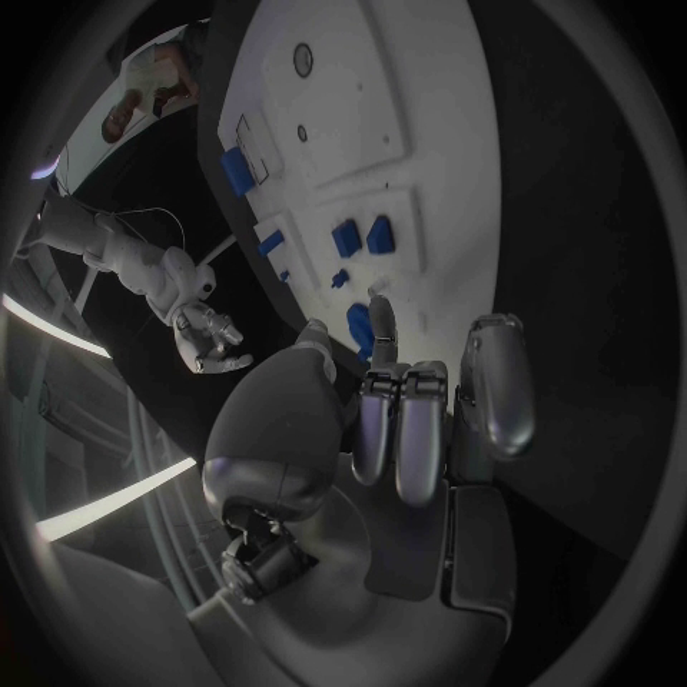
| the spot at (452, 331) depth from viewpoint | 0.152 m |
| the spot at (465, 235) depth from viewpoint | 0.098 m |
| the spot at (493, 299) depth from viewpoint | 0.108 m |
